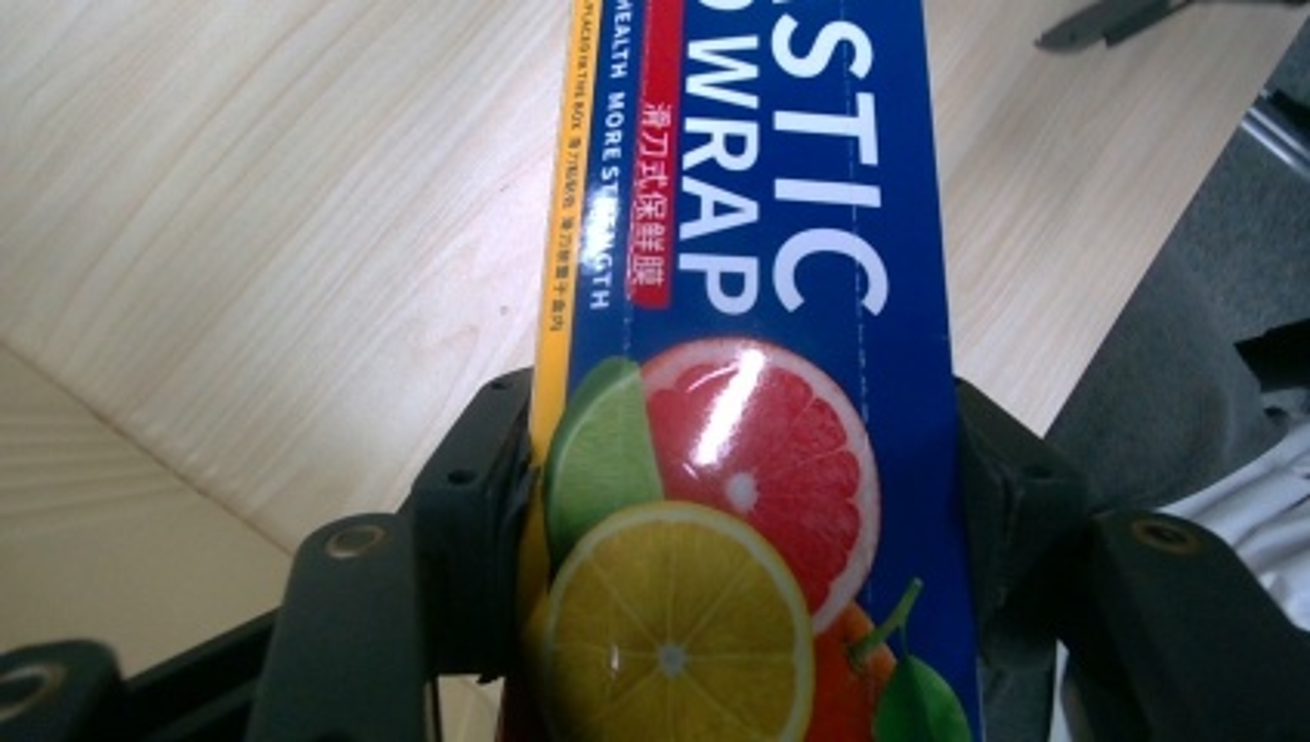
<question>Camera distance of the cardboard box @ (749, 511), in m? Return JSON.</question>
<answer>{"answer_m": 0.096}</answer>
